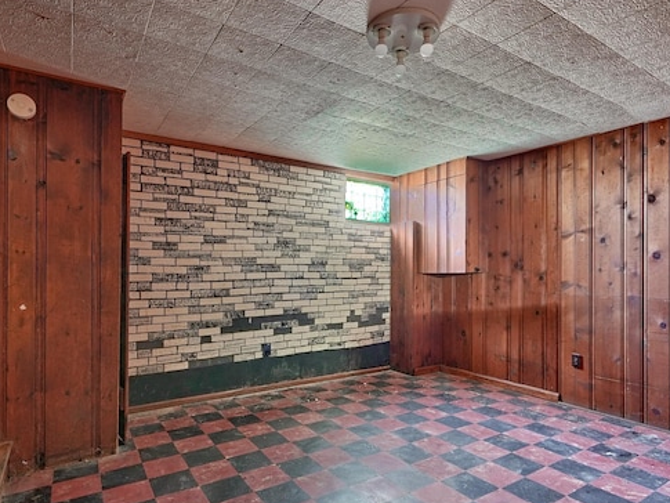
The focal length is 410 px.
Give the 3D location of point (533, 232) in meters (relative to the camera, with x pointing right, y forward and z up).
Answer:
(2.15, 4.54, 0.20)

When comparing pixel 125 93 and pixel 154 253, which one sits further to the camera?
pixel 154 253

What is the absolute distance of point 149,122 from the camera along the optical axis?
354cm

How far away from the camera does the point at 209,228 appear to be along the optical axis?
4141 millimetres

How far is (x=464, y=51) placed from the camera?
2.41 metres

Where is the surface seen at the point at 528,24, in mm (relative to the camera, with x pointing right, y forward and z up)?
(978, 2154, 1149)

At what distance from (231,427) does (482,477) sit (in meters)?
1.96

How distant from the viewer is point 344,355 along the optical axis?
5.07 meters

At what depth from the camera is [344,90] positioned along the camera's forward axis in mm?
2926

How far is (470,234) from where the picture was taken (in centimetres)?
483

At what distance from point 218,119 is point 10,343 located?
2223 mm

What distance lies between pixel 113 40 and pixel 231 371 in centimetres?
309

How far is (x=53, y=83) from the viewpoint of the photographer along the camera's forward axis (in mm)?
2756

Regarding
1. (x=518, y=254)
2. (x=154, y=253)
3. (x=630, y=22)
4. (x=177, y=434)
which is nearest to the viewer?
(x=630, y=22)

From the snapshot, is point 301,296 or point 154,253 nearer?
point 154,253

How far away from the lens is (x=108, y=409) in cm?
286

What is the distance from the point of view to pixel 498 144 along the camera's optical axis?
13.9ft

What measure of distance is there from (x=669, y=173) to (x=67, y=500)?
16.1 feet

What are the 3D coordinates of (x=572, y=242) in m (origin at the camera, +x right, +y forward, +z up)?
(2.36, 4.17, 0.08)

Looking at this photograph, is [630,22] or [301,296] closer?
[630,22]

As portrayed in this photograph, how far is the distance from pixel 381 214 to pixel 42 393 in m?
4.19

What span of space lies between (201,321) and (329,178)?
7.38 ft

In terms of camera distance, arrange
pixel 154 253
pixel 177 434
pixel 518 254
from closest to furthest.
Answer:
pixel 177 434, pixel 154 253, pixel 518 254
